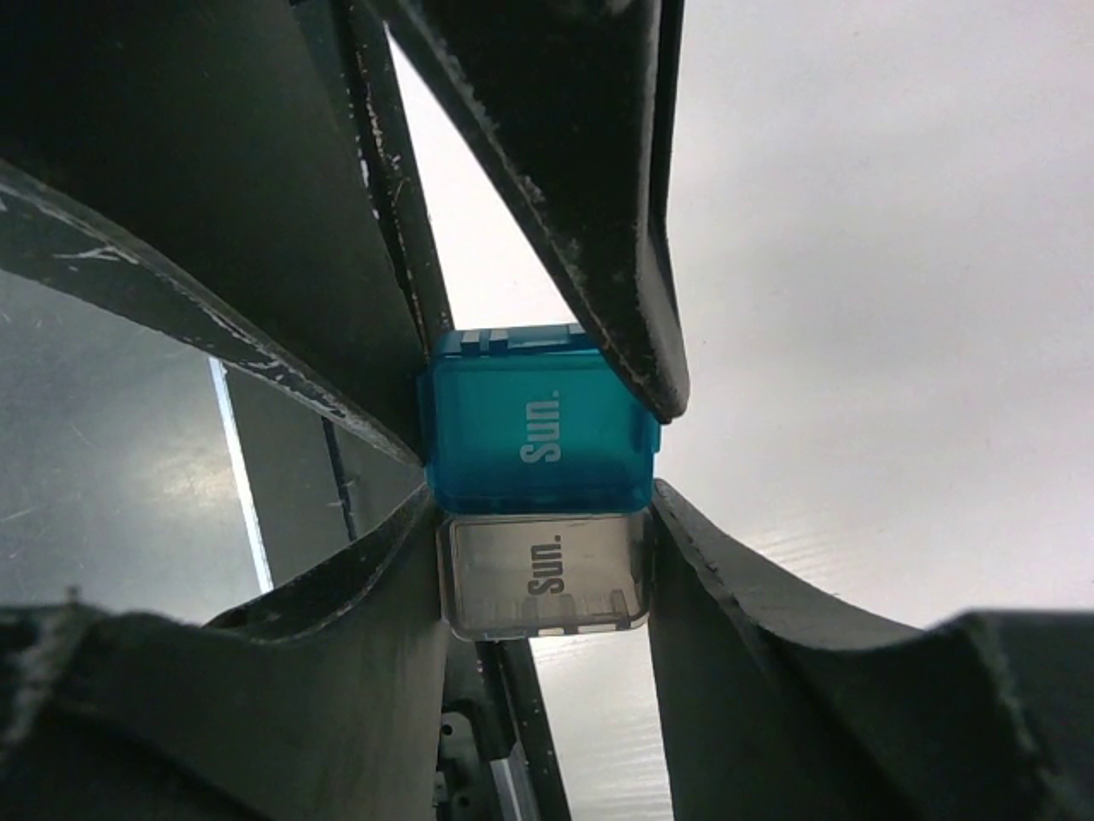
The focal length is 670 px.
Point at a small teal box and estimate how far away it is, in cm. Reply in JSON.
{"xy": [534, 426], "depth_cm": 11.7}
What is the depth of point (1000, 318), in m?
0.302
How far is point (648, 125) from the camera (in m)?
0.060
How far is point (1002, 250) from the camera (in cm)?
30.1
